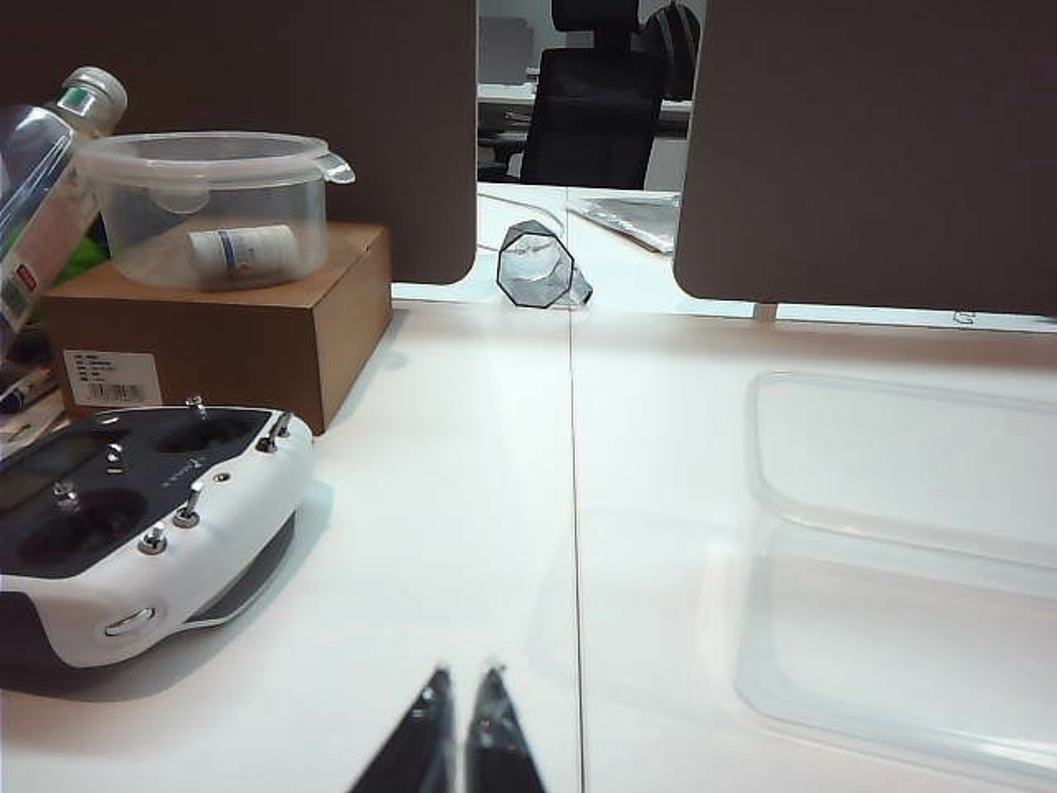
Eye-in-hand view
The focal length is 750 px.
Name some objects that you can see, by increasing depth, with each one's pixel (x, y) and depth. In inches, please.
1. white remote controller: [123, 532]; 11.9 in
2. clear plastic container: [900, 597]; 15.1 in
3. clear plastic container: [180, 210]; 18.0 in
4. clear plastic bottle: [45, 210]; 18.5 in
5. brown cardboard box: [299, 347]; 18.6 in
6. small white bottle: [232, 258]; 18.8 in
7. black monitor: [388, 86]; 25.2 in
8. black monitor: [849, 152]; 26.5 in
9. silver plastic bag: [651, 222]; 43.2 in
10. black office chair: [595, 111]; 88.8 in

